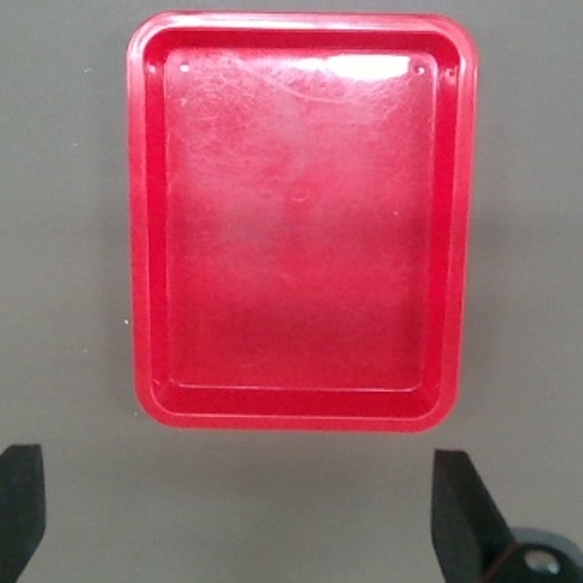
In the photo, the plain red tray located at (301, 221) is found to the right of the gripper.
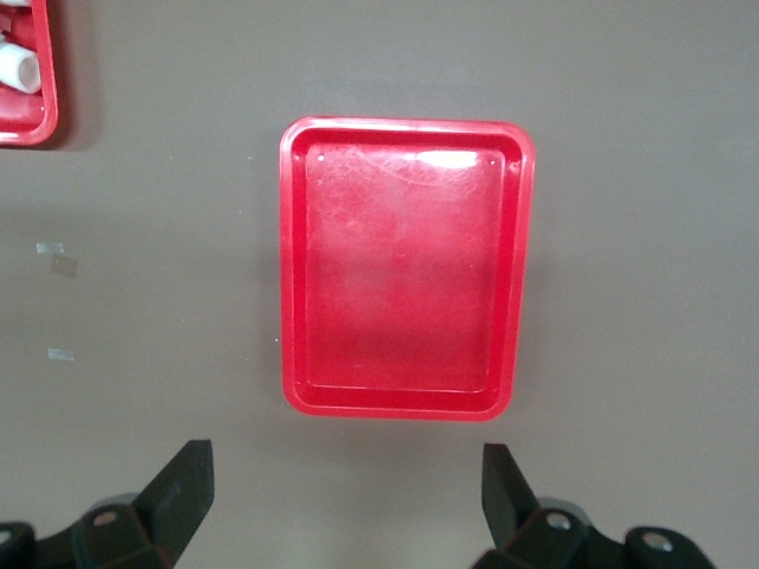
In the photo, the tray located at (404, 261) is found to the right of the gripper.
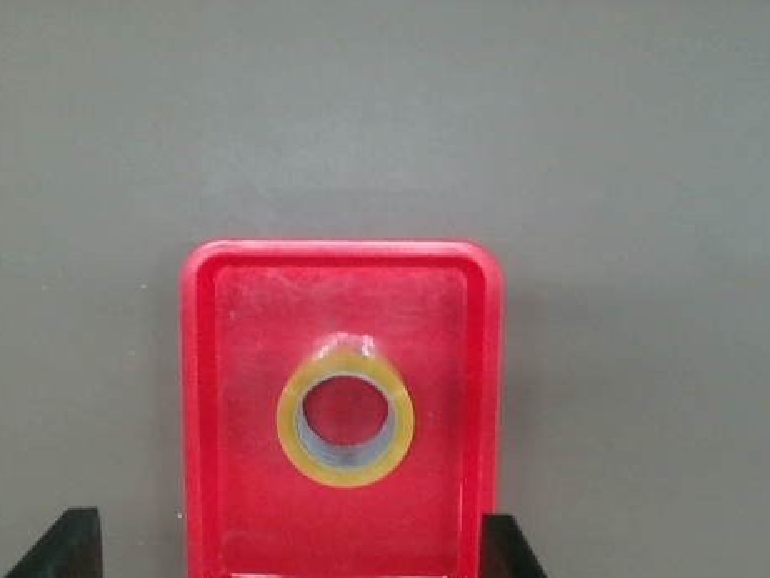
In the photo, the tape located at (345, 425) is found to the right of the gripper.
